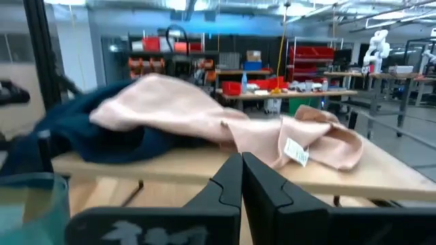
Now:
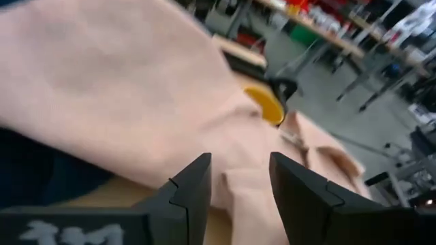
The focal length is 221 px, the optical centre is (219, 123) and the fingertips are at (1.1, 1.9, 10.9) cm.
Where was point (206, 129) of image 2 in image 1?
[208, 116]
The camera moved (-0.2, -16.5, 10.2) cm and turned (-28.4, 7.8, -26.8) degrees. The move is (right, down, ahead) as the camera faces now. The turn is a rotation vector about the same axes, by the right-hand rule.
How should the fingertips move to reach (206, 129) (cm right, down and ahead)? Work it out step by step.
Match in image 1: (208, 116)
Lens distortion: small
Without the rotation = (208, 116) rotated by (28.4, -7.8, 26.8) degrees = (208, -16)
Disparity in y = -16 − 129 = -145 px
Pixels from centre = -16 − 123 = -139 px
Depth = (focal length × move down − pixels from centre × move ahead) / disparity = (221 × (-16.5) − (-139) × 10.2) / (-145) = (-3646.5 − (-1417.8)) / (-145) = -2228.7 / (-145) = 15.4 cm
Right of the camera = (x − centre x) × depth / focal length = (206 − 219) × 15.4 / 221 = -0.9 cm
Down from the camera = (y − centre y) × depth / focal length = (129 − 123) × 15.4 / 221 = 0.4 cm
From the fingertips = (right, down, depth) − fingertips = (-0.9, 0.4, 15.4) − (1.1, 1.9, 10.9) = (-2.0, -1.5, 4.5) cm
Would closing now pinch that exact spot? no
